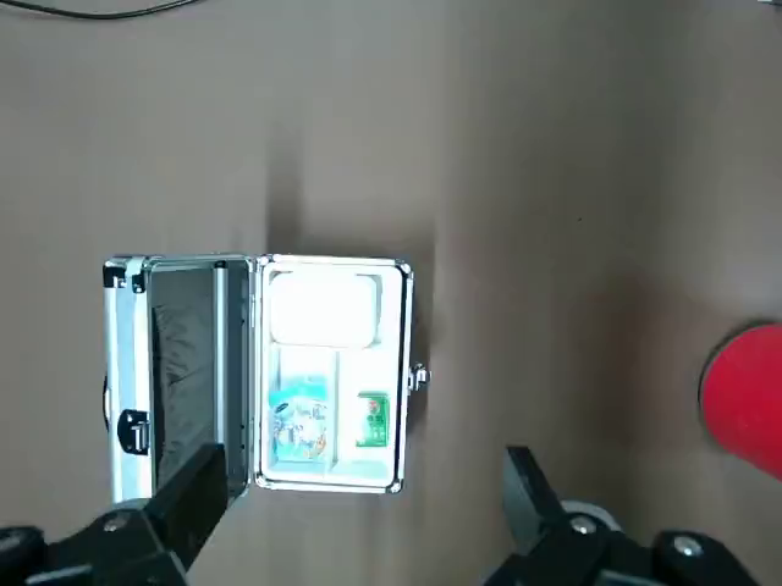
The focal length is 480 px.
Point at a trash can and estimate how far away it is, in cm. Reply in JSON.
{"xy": [745, 397], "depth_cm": 54.1}
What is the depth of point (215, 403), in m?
0.48
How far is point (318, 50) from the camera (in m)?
0.58
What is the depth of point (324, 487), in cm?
51.3
